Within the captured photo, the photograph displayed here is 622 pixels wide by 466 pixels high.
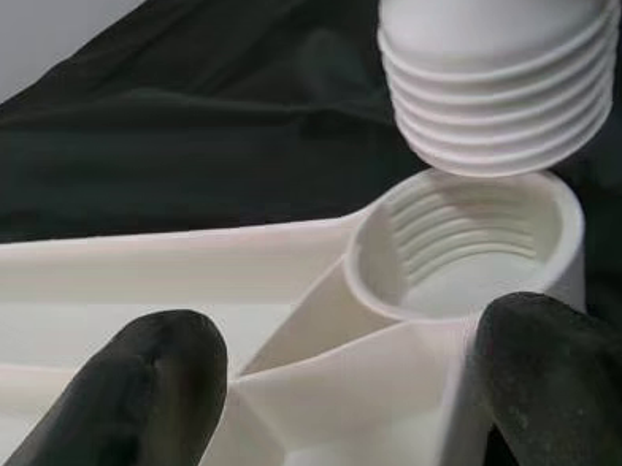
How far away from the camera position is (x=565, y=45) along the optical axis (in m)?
0.106

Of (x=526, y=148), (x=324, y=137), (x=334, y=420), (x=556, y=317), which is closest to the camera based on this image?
(x=556, y=317)

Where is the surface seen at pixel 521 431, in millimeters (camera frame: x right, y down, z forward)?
(29, 28, 88)

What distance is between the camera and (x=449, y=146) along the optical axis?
0.126m

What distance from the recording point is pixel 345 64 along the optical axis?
0.964 ft

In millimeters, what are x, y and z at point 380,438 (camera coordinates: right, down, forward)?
(17, 49, 151)

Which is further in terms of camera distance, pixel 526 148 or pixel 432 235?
pixel 432 235

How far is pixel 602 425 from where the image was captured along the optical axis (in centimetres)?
6.7

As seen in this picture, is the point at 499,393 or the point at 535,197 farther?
the point at 535,197

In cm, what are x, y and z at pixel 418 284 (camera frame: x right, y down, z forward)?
(2.6, 1.3, 15.7)

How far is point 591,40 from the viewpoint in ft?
0.354

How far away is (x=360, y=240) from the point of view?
0.149 m

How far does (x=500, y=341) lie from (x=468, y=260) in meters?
0.062

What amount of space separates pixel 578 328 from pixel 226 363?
5.5 cm

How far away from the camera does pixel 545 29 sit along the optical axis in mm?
105

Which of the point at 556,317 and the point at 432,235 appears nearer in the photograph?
the point at 556,317

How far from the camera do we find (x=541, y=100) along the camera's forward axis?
112 millimetres

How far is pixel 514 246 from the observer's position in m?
0.151

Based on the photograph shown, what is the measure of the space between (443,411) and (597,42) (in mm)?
70

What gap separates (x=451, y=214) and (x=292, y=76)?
0.175 metres

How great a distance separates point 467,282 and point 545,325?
68 millimetres

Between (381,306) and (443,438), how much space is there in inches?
1.44

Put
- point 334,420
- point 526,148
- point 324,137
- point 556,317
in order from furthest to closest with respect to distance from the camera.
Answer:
point 324,137
point 334,420
point 526,148
point 556,317
